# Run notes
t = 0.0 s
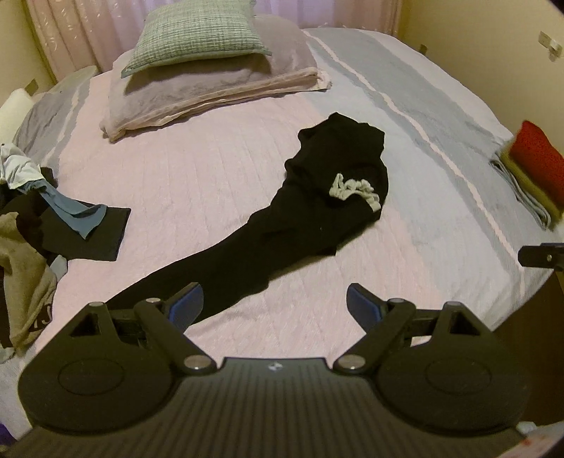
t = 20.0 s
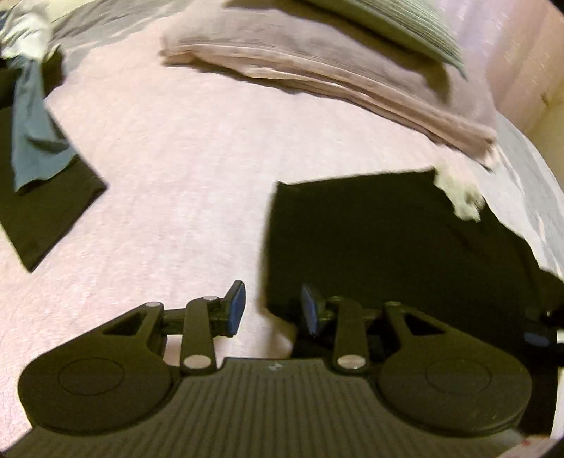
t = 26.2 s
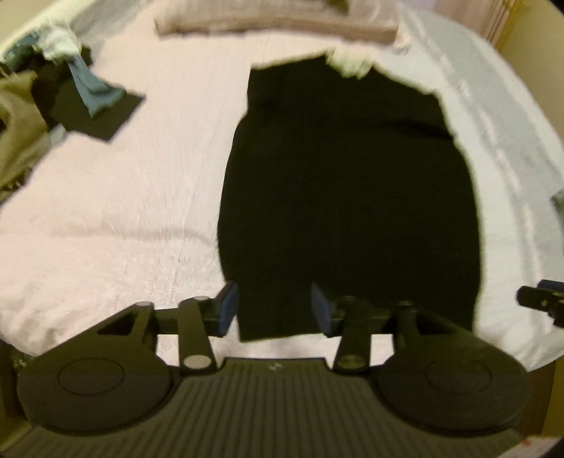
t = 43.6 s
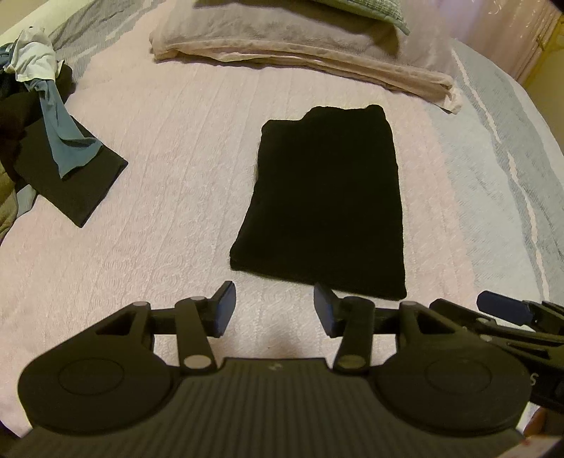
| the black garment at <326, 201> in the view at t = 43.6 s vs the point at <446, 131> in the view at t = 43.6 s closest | black garment at <326, 201> in the view at t = 43.6 s |
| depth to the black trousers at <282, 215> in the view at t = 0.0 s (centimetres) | 46.9 |
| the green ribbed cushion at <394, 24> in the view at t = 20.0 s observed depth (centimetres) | 29.9 |
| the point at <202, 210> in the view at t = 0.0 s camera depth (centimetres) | 53.5 |
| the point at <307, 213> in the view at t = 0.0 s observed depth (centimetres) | 47.0 |
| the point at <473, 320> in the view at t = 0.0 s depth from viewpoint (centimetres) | 7.2 |
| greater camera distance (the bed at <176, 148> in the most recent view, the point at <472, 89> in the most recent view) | point at <472, 89> in the most recent view |
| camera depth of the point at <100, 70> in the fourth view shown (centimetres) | 43.6 |
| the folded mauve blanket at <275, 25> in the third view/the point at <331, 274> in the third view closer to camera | point at <331, 274> in the third view |
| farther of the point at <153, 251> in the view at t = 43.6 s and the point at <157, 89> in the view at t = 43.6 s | point at <157, 89> in the view at t = 43.6 s |
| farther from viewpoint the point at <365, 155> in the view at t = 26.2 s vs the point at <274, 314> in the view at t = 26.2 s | point at <365, 155> in the view at t = 26.2 s |
